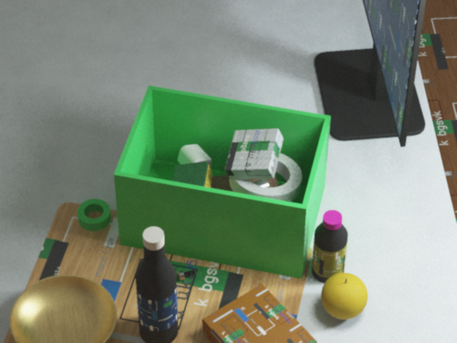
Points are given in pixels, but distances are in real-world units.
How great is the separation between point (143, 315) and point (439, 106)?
1.44m

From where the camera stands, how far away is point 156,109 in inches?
91.73

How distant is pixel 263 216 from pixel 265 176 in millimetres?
84

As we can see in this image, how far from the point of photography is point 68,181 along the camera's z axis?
94.14 inches

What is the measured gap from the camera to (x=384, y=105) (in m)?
2.50

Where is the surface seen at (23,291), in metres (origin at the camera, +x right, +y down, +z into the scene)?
(-0.315, 0.185, 2.190)

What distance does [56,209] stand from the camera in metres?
2.35

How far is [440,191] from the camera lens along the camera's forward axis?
237.9 cm

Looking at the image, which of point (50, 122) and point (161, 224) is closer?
point (161, 224)

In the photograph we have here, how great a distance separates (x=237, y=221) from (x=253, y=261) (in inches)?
3.80

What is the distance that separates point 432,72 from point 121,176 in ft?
4.75

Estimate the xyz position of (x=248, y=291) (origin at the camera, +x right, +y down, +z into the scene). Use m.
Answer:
(0.030, 0.185, 2.191)

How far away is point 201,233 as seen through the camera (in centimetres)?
222.8

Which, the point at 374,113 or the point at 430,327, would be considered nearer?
the point at 430,327

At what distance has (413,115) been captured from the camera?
8.148 ft

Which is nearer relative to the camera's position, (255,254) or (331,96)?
(255,254)

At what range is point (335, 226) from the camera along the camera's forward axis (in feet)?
7.09
